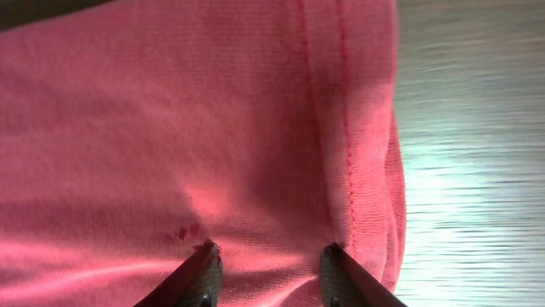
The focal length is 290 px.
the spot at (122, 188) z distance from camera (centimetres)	9.2
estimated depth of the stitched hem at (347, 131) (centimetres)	7.9
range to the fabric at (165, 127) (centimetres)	8.2
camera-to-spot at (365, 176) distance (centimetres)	8.4
